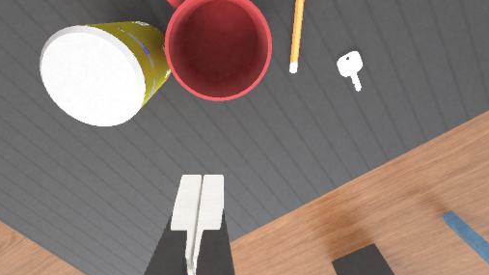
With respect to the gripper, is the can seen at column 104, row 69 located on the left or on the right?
left
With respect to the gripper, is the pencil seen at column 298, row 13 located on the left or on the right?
right
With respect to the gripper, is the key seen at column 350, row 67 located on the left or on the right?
right
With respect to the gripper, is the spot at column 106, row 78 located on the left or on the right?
left
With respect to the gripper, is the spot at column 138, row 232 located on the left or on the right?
left
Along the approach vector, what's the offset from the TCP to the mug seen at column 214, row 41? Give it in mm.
180mm
